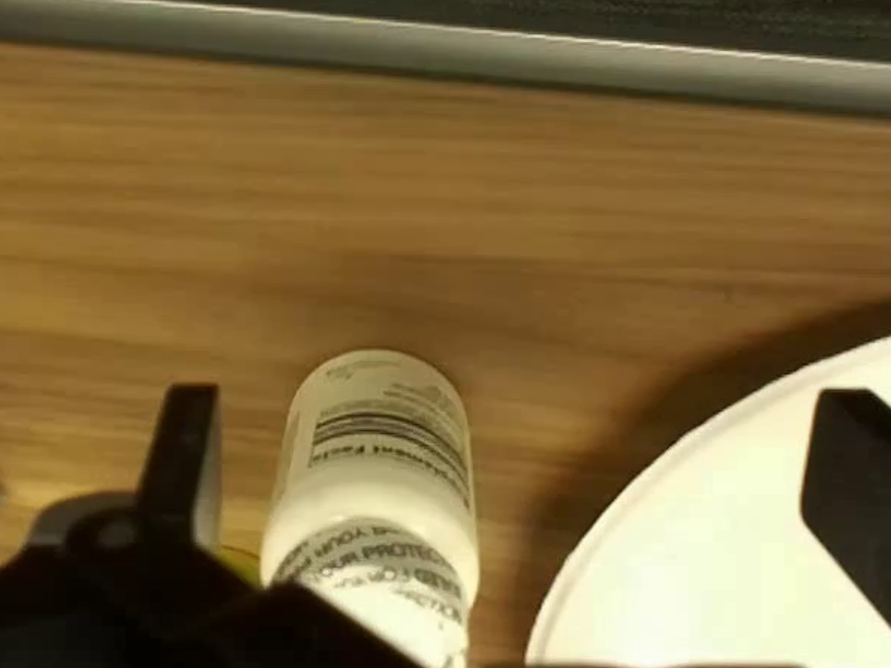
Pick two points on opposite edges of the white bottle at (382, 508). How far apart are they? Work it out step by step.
Physical size ≈ 4.1 cm
Edge pixels: (273, 493), (476, 522)
Size in the image = √((476 - 273)² + (522 - 493)²) = 205 px
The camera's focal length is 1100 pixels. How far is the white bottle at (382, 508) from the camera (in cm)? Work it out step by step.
Depth = focal length × physical size / size in the image = 1100 × 4.1 / 205 = 22.0 cm
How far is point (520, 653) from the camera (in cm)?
31.1
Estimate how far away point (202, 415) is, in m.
0.143
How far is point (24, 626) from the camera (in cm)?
11.0
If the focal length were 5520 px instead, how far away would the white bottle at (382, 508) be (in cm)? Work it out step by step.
Depth = focal length × physical size / size in the image = 5520 × 4.1 / 205 = 110.4 cm
